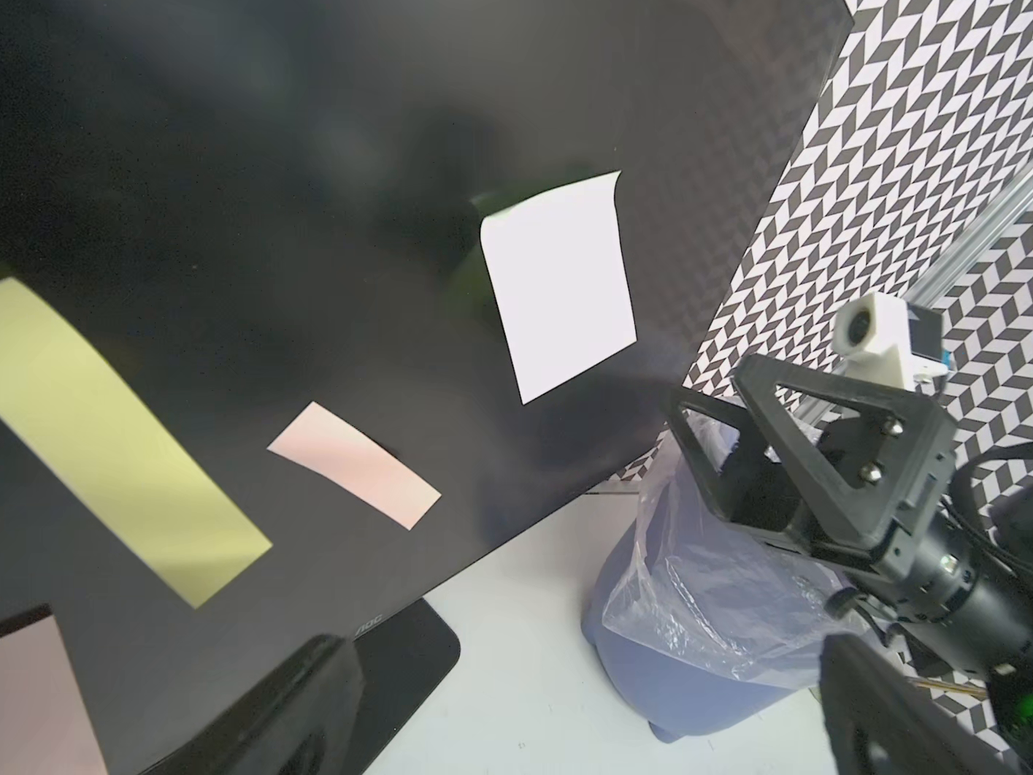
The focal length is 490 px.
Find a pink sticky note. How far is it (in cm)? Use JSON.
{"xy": [321, 441], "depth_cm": 17.4}
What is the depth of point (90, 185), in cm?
9.5
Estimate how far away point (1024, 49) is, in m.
0.513
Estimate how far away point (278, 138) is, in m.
0.114
